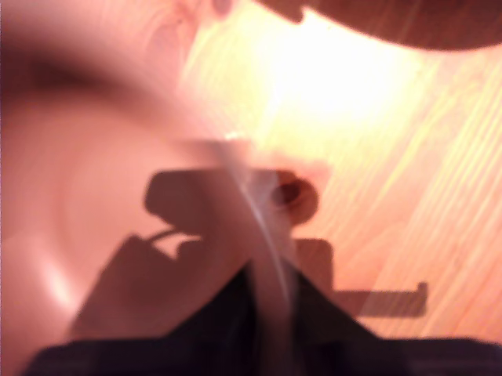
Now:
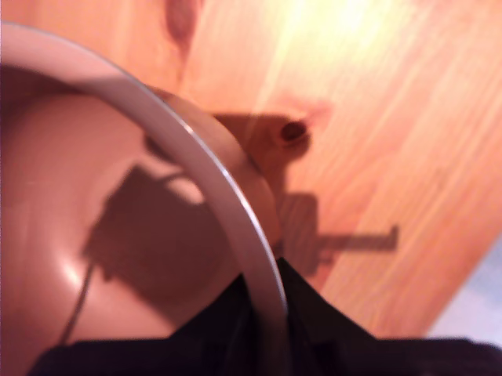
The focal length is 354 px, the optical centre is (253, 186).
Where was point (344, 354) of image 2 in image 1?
on the gripper
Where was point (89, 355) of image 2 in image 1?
on the gripper
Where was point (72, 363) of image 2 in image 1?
on the gripper
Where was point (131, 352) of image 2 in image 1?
on the gripper
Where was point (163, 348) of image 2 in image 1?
on the gripper
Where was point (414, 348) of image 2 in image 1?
on the gripper
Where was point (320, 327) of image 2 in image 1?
on the gripper
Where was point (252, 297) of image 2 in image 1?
on the gripper
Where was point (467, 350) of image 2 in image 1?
on the gripper
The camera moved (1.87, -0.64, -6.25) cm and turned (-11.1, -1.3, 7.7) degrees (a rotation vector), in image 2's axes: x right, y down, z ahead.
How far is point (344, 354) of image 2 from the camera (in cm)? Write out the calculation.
Same point in image 1: it moves with the camera, so can't triangulate
Estimated depth ≈ 5.5 cm
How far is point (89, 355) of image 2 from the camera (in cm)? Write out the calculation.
Same point in image 1: it moves with the camera, so can't triangulate
Estimated depth ≈ 5.6 cm
